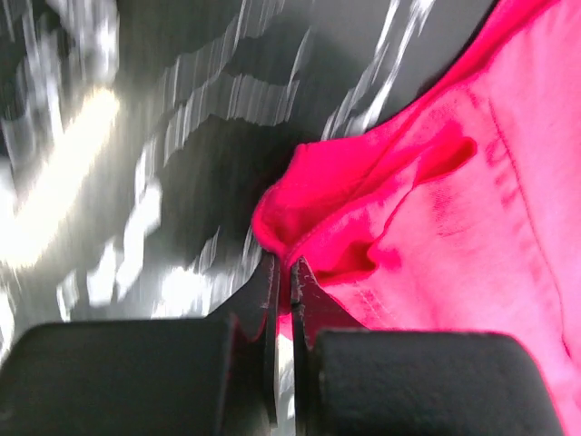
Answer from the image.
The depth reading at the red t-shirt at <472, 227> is 18 cm.
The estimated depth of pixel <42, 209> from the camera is 14 cm.
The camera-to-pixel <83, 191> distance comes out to 14 cm.
